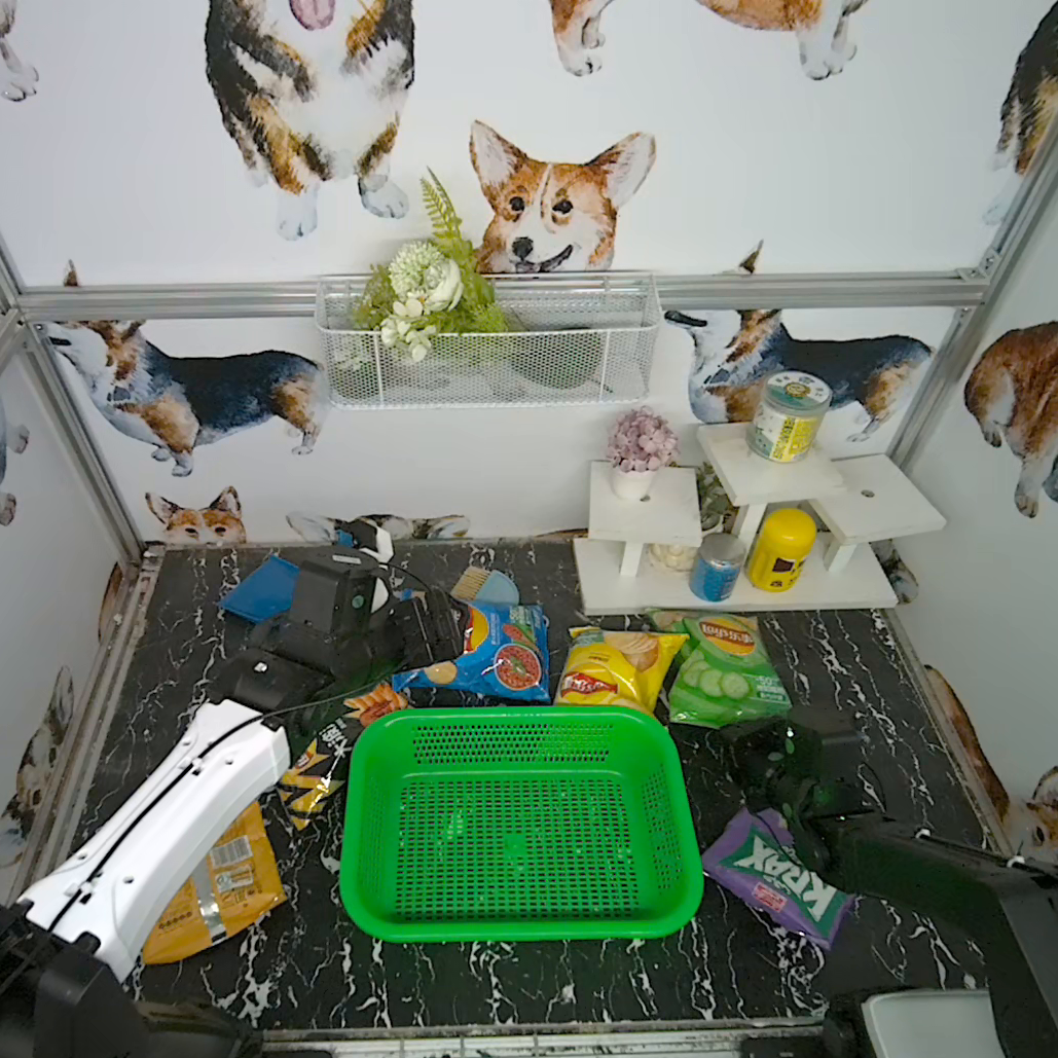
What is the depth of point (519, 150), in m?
0.846
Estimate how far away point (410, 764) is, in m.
0.948
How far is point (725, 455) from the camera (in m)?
1.032
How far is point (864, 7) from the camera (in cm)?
75.5
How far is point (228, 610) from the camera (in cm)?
115.2
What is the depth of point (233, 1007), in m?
0.809
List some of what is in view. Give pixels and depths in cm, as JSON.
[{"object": "blue glitter can", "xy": [717, 567], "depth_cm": 109.7}, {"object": "green and white artificial plant", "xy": [432, 287], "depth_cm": 79.3}, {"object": "pink flower in white pot", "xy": [640, 441], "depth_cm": 99.8}, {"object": "yellow canister", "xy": [781, 546], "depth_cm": 108.5}, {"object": "white tiered display shelf", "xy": [729, 530], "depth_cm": 114.5}]
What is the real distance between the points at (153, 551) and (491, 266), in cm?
71.0
